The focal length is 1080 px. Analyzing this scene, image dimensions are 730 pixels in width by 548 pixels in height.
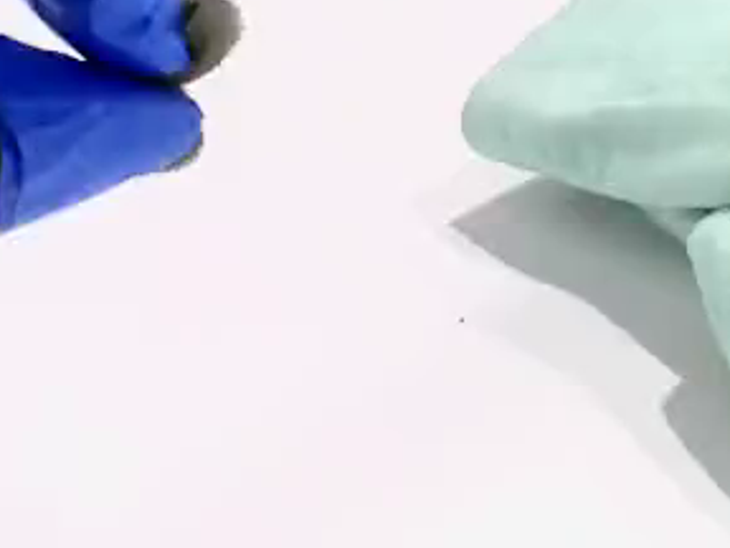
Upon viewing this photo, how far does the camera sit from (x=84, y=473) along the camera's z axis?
177mm

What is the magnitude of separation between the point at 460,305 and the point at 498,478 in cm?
4.7

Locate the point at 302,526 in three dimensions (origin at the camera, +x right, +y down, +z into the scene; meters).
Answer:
(-0.009, 0.037, 0.155)

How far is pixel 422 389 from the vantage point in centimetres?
17.6

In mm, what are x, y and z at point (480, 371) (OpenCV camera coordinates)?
(18, 16, 178)

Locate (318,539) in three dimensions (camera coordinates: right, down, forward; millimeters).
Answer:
(-7, 38, 152)

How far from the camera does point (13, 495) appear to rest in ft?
0.578

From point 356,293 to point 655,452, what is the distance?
7.1 cm

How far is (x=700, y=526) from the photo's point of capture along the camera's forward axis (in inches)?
5.52

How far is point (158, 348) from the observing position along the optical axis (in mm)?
206

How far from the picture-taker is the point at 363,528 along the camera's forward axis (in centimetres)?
15.2

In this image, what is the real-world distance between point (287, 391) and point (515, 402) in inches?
1.50

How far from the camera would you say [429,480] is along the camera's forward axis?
0.516 feet

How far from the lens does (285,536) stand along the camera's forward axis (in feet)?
0.505

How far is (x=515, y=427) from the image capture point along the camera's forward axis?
0.164 metres
